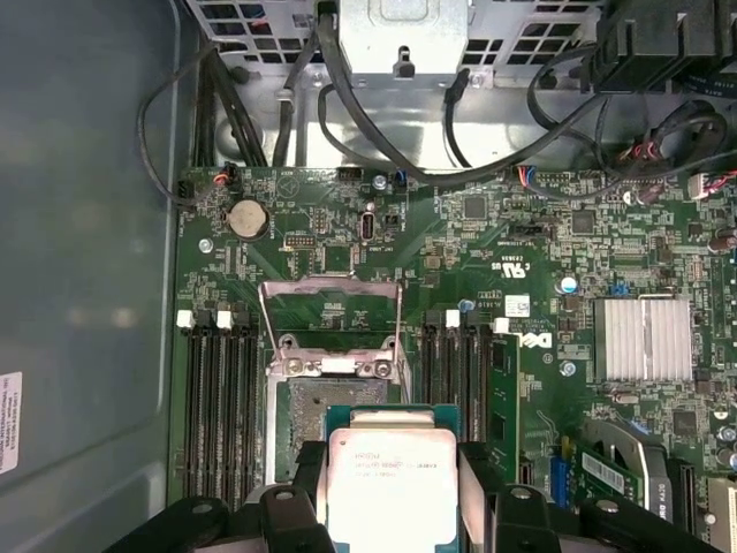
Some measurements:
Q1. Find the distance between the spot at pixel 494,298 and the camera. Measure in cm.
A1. 24 centimeters

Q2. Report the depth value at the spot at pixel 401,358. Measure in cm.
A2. 24 centimeters

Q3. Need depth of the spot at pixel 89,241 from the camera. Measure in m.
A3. 0.18 meters

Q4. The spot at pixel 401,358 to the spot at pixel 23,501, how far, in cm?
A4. 16 centimeters

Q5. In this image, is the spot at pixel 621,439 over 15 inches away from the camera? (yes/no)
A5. no

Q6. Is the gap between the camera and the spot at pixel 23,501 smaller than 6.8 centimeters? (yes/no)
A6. no

